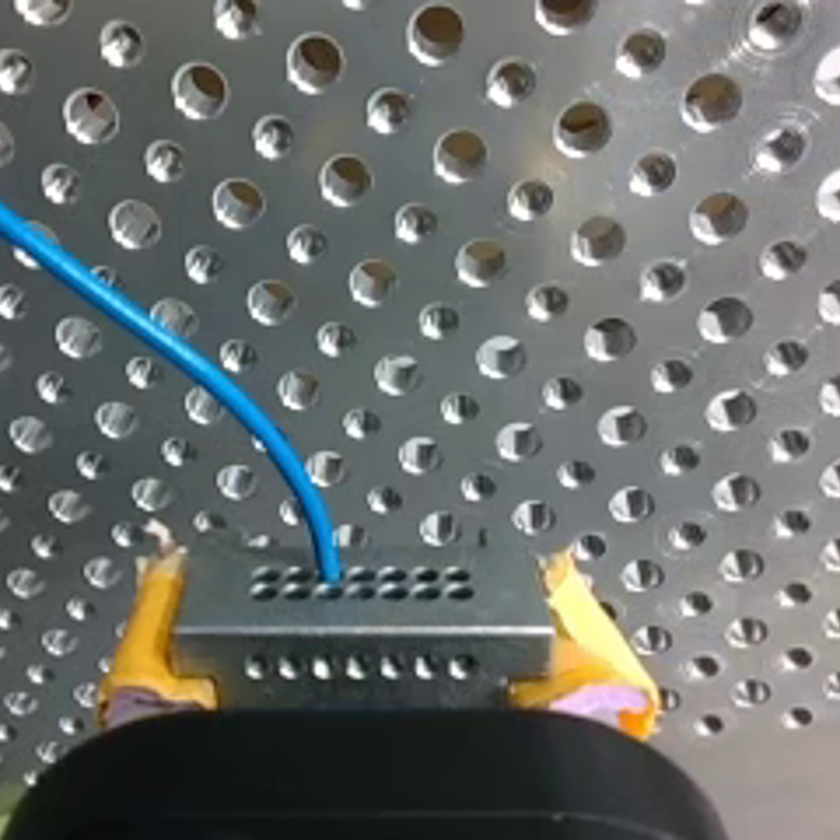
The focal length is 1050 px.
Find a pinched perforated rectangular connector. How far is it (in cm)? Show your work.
Location: (407, 638)
Endpoints: (176, 621), (551, 631)
Apparent span = √((551 - 176)² + (631 - 621)²) = 375 px
Real span ≈ 4.3 cm
Depth = focal length · real span / apparent span = 1050 · 4.3 / 375 = 12.0 cm
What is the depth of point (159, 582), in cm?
13.8
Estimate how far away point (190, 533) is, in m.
0.237
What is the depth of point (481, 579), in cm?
13.0
